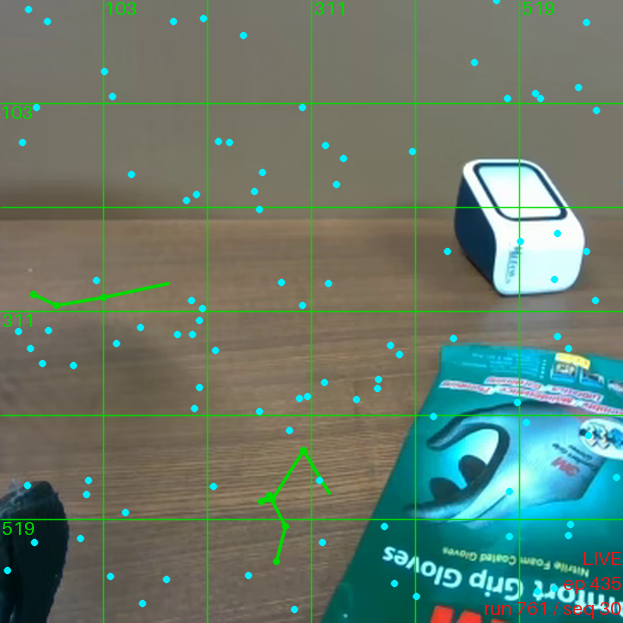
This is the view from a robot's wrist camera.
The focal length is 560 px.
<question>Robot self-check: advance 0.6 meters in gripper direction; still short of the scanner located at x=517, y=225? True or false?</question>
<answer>False.</answer>
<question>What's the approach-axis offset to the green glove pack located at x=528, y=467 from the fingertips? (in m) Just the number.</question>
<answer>0.154</answer>
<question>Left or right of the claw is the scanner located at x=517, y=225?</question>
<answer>right</answer>
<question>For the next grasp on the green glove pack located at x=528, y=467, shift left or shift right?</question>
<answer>right</answer>
